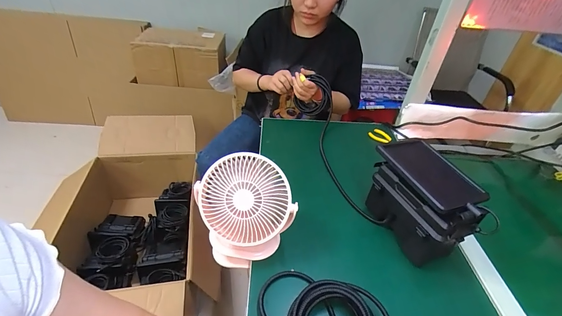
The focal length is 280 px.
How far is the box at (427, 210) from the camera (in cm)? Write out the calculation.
Edge pixels: (379, 144), (460, 242)
True size ≈ 23.9 cm
Apparent size = sqrt((460 - 379)^2 + (242 - 144)^2) = 127 px
Distance from the camera = focal length * true size / apparent size = 280 * 23.9 / 127 = 52.7 cm
